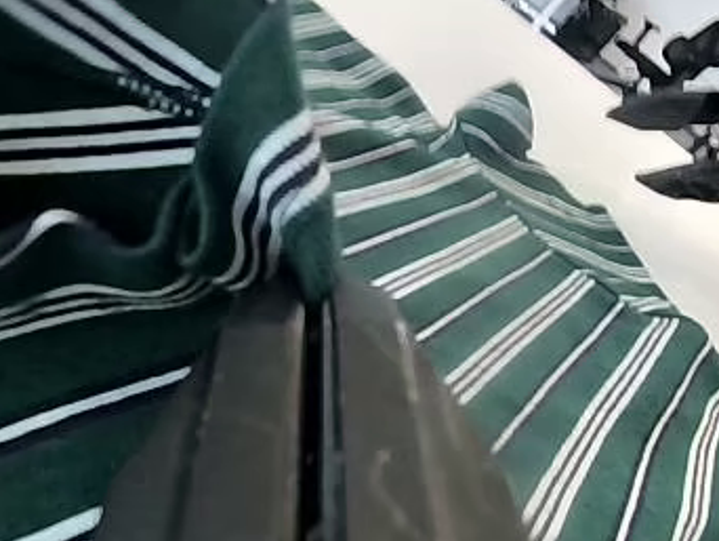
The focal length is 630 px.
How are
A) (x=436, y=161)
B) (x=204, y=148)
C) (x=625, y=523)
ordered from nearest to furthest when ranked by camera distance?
(x=204, y=148) → (x=625, y=523) → (x=436, y=161)

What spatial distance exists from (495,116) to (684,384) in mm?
161

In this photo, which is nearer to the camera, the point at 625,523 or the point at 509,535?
the point at 509,535

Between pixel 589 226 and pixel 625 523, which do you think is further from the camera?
pixel 589 226

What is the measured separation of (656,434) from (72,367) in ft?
0.735

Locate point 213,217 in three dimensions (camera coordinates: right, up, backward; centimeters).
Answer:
(-2.0, 0.7, -8.5)

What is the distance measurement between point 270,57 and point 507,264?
0.202 m

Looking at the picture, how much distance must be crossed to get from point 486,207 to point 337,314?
0.760 ft

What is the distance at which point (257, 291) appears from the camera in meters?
0.074

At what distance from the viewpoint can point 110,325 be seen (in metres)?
0.091

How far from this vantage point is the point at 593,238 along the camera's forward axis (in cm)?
35.8

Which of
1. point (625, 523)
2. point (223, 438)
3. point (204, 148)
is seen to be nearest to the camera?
point (223, 438)

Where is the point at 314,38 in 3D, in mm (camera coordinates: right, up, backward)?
(-23, 120, -320)

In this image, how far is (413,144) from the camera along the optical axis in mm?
289

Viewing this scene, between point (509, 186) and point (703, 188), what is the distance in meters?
0.138

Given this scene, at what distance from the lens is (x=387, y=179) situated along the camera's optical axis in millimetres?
252

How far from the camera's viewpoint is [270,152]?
0.254ft

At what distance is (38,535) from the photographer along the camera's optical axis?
98 millimetres

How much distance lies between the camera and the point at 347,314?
7.0 centimetres

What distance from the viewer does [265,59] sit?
7.9 cm

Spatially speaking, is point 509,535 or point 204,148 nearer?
point 509,535

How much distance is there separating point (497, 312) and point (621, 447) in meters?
0.059

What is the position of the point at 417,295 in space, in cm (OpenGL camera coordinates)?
(1.9, -0.8, -21.2)
